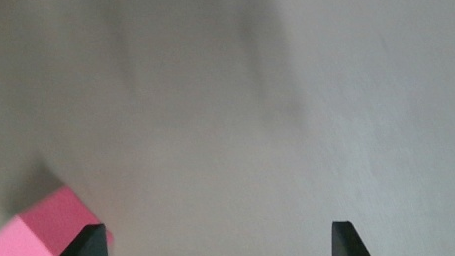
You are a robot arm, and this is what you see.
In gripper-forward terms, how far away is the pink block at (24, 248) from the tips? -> About 89 mm.
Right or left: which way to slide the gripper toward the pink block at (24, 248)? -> Left.
